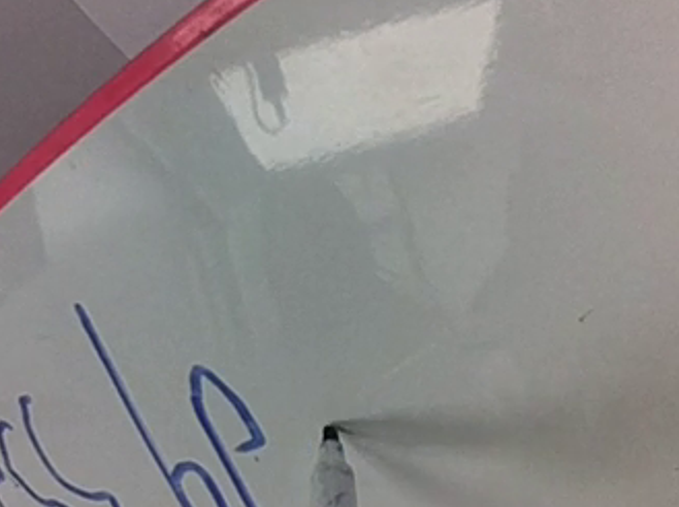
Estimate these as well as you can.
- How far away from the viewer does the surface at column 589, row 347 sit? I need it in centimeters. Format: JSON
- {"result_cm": 11.6}
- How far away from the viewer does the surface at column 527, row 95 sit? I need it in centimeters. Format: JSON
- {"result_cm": 10.5}
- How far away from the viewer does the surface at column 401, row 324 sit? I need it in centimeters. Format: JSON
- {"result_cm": 12.9}
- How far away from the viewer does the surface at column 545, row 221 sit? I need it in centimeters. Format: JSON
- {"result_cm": 11.1}
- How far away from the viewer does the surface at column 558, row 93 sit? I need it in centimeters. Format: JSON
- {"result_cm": 10.3}
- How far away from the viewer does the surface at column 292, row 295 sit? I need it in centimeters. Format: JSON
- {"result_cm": 13.5}
